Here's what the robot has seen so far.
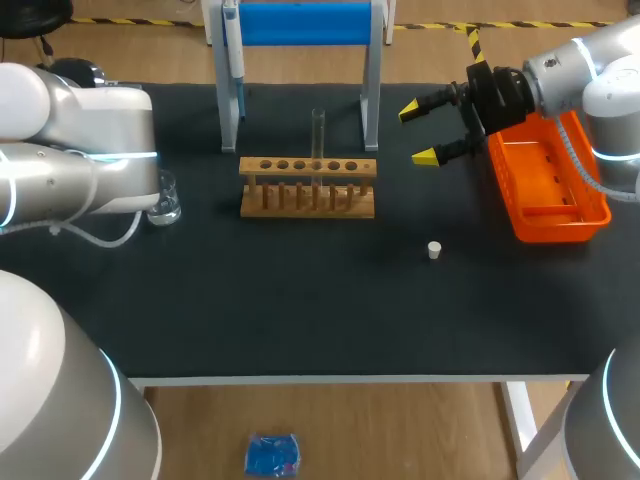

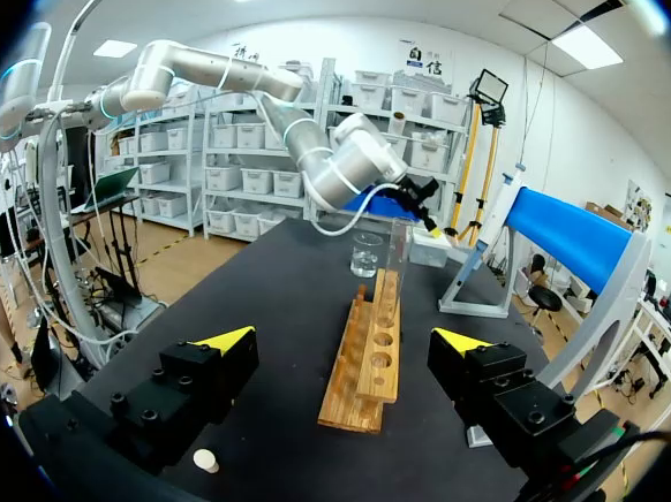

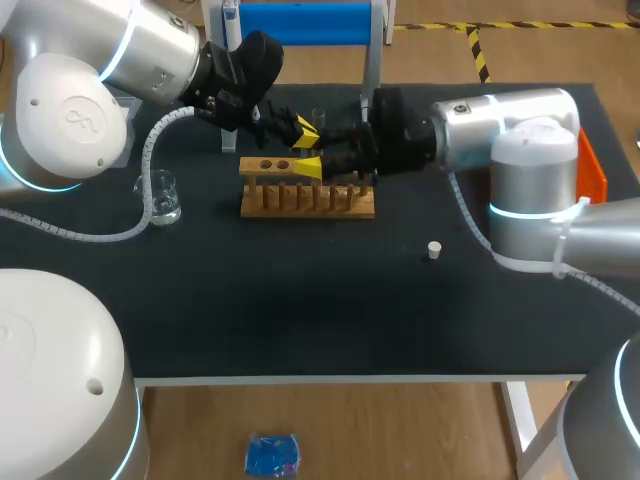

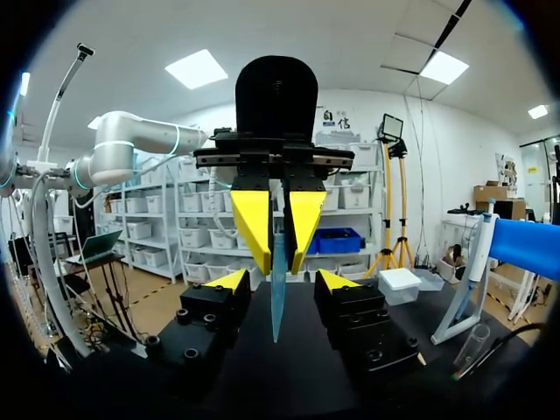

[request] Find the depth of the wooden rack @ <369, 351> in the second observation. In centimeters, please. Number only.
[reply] 22.6
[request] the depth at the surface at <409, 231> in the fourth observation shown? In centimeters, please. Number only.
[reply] 204.8
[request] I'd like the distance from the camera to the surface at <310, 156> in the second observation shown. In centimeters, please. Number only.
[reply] 49.2
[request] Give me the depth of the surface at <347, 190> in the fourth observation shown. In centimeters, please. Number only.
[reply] 167.9
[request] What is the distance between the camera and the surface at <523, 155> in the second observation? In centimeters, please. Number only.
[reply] 178.1
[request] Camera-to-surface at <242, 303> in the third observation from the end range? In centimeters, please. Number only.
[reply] 40.3
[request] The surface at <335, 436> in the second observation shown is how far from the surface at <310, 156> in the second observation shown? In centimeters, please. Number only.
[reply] 49.5
